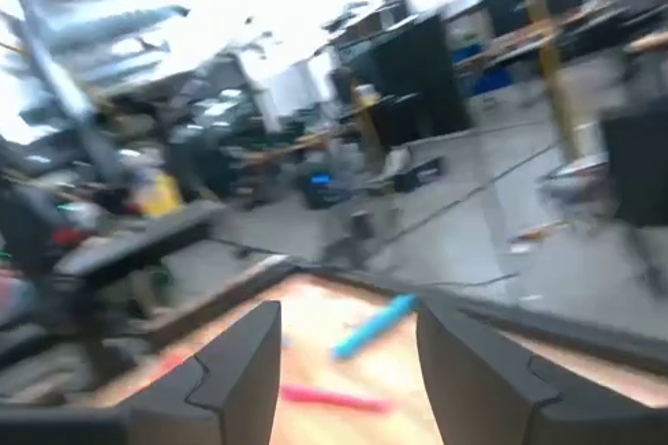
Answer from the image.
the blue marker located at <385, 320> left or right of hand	Right
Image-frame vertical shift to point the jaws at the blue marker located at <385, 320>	Down
